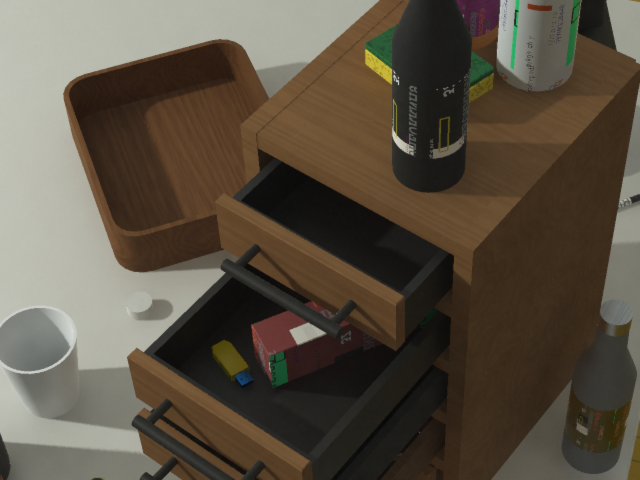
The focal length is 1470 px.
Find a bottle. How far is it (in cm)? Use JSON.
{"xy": [601, 394], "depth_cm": 139.6}
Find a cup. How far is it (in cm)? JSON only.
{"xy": [39, 349], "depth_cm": 158.1}
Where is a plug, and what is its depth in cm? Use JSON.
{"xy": [232, 363], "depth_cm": 127.2}
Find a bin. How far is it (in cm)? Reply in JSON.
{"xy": [164, 147], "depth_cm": 182.4}
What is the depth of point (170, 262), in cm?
169.9
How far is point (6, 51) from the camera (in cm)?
195.5
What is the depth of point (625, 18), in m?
1.95
